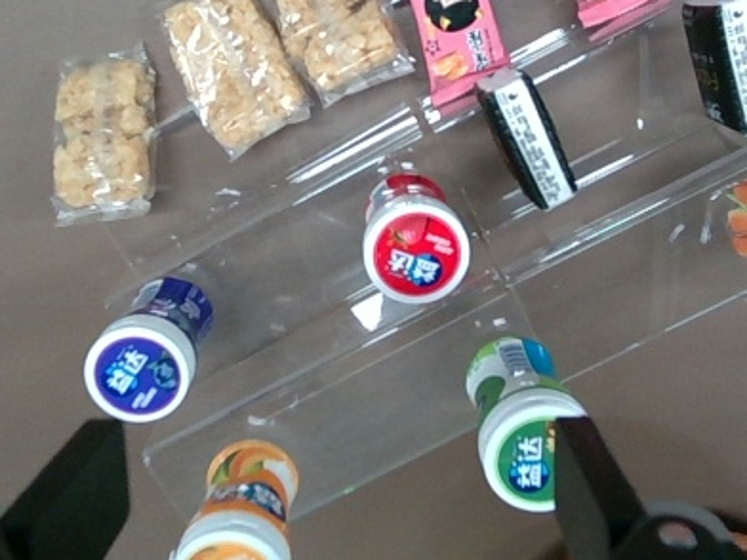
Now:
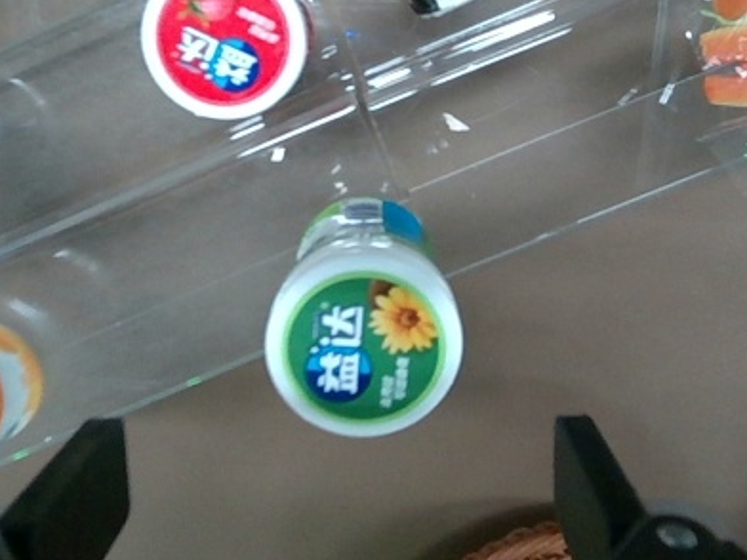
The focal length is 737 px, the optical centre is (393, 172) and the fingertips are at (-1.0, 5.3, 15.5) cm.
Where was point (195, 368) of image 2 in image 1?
[397, 457]
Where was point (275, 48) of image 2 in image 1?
[451, 257]
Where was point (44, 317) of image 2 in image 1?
[296, 433]
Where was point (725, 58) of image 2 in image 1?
[745, 229]
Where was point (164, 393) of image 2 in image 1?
[376, 475]
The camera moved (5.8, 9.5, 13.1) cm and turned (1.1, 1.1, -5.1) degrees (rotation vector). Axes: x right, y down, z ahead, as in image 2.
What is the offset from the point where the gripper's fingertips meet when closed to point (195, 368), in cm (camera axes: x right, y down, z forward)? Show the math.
Same point in image 1: (397, 457)
Lens distortion: small
Corrected for the turn = (397, 457) rotated by (-1.1, -1.1, 5.1) degrees = (357, 472)
Shift in x = 357 - 195 = 162 px
Pixels from centre = 357 - 393 = -36 px
Depth = (focal length * move right - pixels from centre * move ahead) / shift = (737 * 5.8 - (-36) * 13.1) / 162 = (4274.6 - (-471.6)) / 162 = 4746.2 / 162 = 29.3 cm
Right of the camera = (x - centre x) * depth / focal length = (195 - 393) * 29.3 / 737 = -7.9 cm
Down from the camera = (y - centre y) * depth / focal length = (368 - 172) * 29.3 / 737 = 7.8 cm
From the fingertips = (right, down, depth) - fingertips = (-7.9, 7.8, 29.3) - (-1.0, 5.3, 15.5) = (-6.9, 2.5, 13.8) cm
Would the fingertips close on that exact spot? no
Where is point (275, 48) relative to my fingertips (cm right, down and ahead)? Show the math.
Same point in image 1: (451, 257)
Lens distortion: small
Corrected for the turn = (451, 257) rotated by (-1.1, -1.1, 5.1) degrees = (429, 275)
Shift in y = 275 - 48 = 227 px
Pixels from centre = 275 - 172 = 103 px
Depth = (focal length * move down - pixels from centre * move ahead) / shift = (737 * 9.5 - 103 * 13.1) / 227 = (7001.5 - 1349.3) / 227 = 5652.2 / 227 = 24.9 cm
Right of the camera = (x - centre x) * depth / focal length = (275 - 393) * 24.9 / 737 = -4.0 cm
Down from the camera = (y - centre y) * depth / focal length = (48 - 172) * 24.9 / 737 = -4.2 cm
From the fingertips = (right, down, depth) - fingertips = (-4.0, -4.2, 24.9) - (-1.0, 5.3, 15.5) = (-3.0, -9.5, 9.4) cm
Would the fingertips close on that exact spot? no
